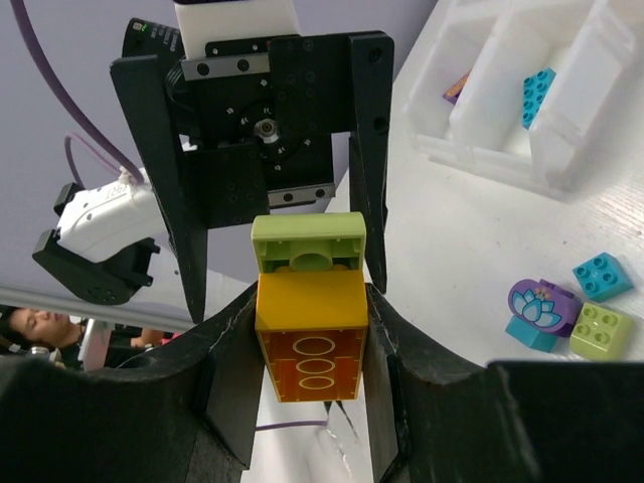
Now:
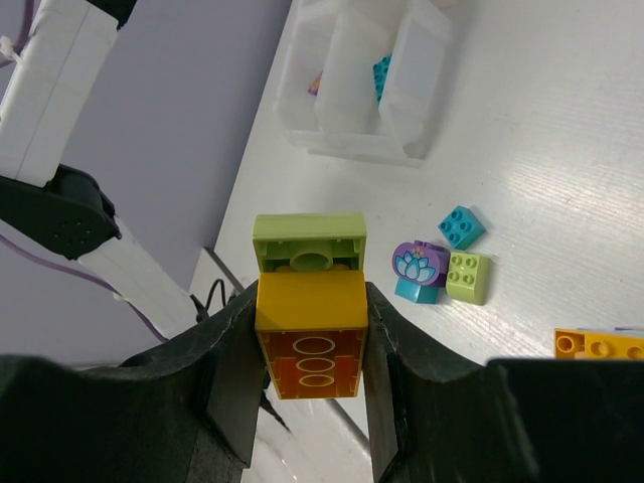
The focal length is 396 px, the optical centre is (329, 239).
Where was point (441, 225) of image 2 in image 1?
[577, 270]
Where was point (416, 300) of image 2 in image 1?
[530, 345]
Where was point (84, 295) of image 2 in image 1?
hidden
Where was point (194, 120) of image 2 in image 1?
hidden
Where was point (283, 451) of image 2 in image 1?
[345, 454]
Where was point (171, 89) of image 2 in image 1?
hidden
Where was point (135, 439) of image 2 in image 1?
on the gripper
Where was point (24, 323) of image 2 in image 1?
hidden
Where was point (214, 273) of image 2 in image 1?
hidden
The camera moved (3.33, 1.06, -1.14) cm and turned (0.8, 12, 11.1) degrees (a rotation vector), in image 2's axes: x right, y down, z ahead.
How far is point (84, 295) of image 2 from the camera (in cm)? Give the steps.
Same point in image 1: hidden, so can't triangulate
Depth by eye ≈ 79.1 cm
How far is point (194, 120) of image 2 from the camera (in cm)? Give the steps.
Same point in image 1: hidden, so can't triangulate
Depth by eye ≈ 78.6 cm
